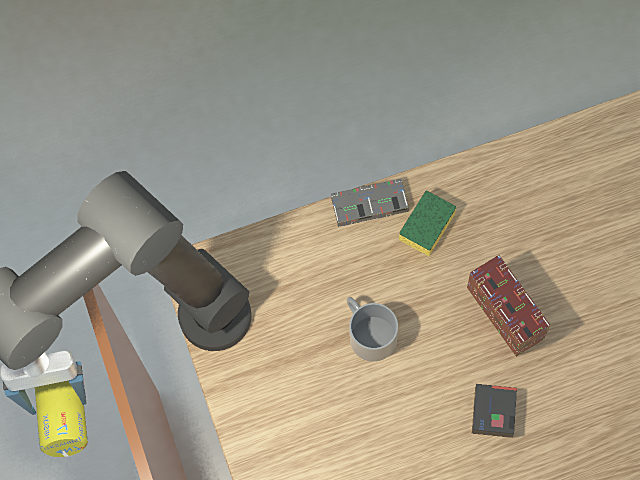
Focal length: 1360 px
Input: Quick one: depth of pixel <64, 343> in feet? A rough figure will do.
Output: ~11 feet.
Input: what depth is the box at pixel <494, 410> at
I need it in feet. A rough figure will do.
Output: ~8 feet.
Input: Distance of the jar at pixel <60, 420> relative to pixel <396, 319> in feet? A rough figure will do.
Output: ~2 feet.
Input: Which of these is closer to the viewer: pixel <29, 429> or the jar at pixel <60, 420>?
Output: The jar at pixel <60, 420>.
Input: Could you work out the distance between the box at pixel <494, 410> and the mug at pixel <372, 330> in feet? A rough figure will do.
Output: ~1 foot.
